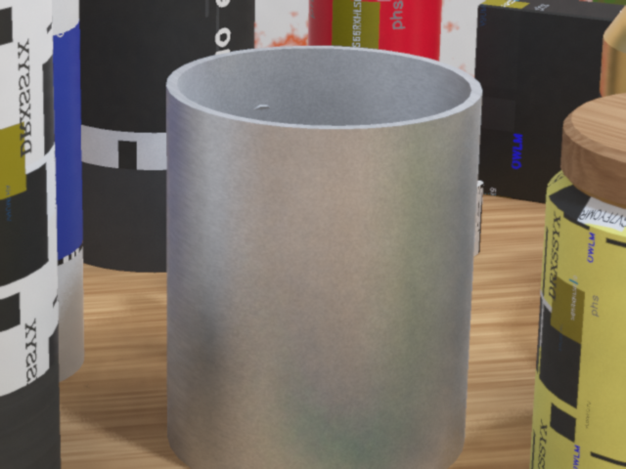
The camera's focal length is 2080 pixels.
the camera and the spot at pixel 228,420 more than 11 inches apart?
Answer:
Yes
Not the pixel distance, the real one: how far is the spot at pixel 228,420 from the mug near 320,258?
Answer:
2.3 inches
Depth to the spot at pixel 30,313, please.
Answer:
22.2 inches
i need the depth for the mug near 320,258
Answer:
22.5 inches
From this vantage point, how far off is the spot at pixel 34,302?
Answer:
22.3 inches
